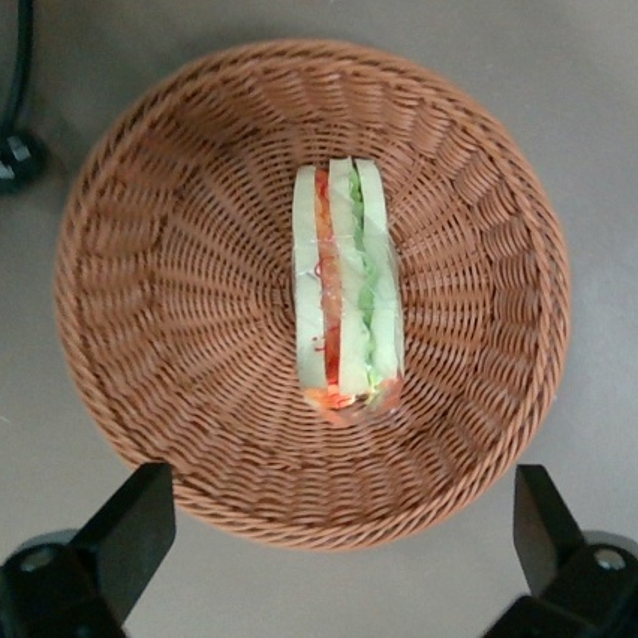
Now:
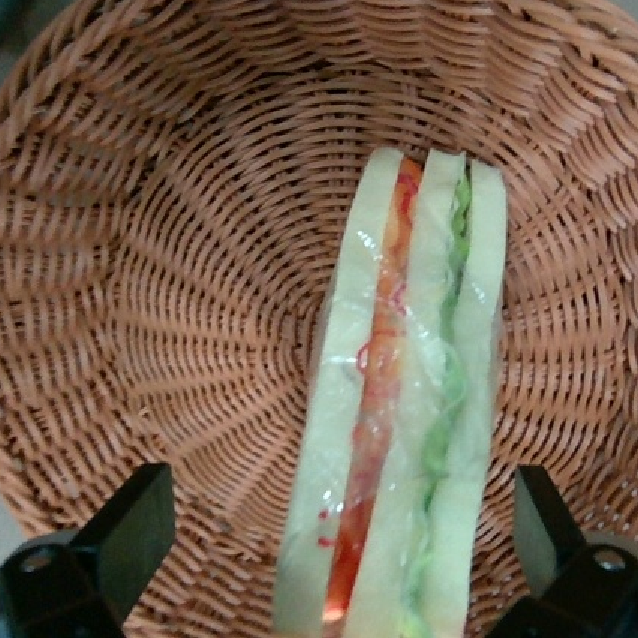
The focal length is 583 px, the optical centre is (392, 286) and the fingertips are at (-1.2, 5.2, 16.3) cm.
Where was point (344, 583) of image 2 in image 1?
[333, 368]
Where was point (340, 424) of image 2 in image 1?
[313, 301]
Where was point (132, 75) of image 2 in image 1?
[145, 165]
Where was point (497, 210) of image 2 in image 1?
[376, 181]
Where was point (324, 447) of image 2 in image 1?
[307, 312]
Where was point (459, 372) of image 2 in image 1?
[370, 262]
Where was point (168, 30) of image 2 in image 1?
[162, 134]
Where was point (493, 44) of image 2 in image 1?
[346, 92]
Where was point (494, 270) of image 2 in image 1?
[381, 211]
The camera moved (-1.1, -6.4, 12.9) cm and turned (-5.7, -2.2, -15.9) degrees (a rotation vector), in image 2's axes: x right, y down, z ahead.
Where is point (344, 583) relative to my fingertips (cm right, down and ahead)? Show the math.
Same point in image 1: (333, 368)
Lens distortion: small
With the camera's turn undone = (333, 368) rotated by (5.7, 2.2, 15.9) degrees = (344, 294)
Parallax in y = 294 - 583 = -289 px
Pixels from centre = 294 - 286 = 8 px
Depth = (focal length * move down - pixels from centre * move ahead) / parallax = (583 * (-6.4) - 8 * 12.9) / (-289) = (-3731.2 - 103.2) / (-289) = -3834.4 / (-289) = 13.3 cm
Right of the camera = (x - centre x) * depth / focal length = (344 - 392) * 13.3 / 583 = -1.1 cm
Down from the camera = (y - centre y) * depth / focal length = (583 - 286) * 13.3 / 583 = 6.8 cm
From the fingertips = (right, down, depth) - fingertips = (-1.1, 6.8, 13.3) - (-1.2, 5.2, 16.3) = (0.1, 1.6, -3.0) cm
Would closing now pinch that exact spot? maybe
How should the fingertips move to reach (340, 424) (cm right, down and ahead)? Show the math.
Same point in image 1: (313, 301)
Lens distortion: small
With the camera's turn undone = (313, 301) rotated by (5.7, 2.2, 15.9) degrees = (342, 225)
Parallax in y = 225 - 424 = -199 px
Pixels from centre = 225 - 286 = -61 px
Depth = (focal length * move down - pixels from centre * move ahead) / parallax = (583 * (-6.4) - (-61) * 12.9) / (-199) = (-3731.2 - (-786.9)) / (-199) = -2944.3 / (-199) = 14.8 cm
Right of the camera = (x - centre x) * depth / focal length = (340 - 392) * 14.8 / 583 = -1.3 cm
Down from the camera = (y - centre y) * depth / focal length = (424 - 286) * 14.8 / 583 = 3.5 cm
From the fingertips = (right, down, depth) - fingertips = (-1.3, 3.5, 14.8) - (-1.2, 5.2, 16.3) = (-0.1, -1.7, -1.5) cm
Would closing now pinch that exact spot? no
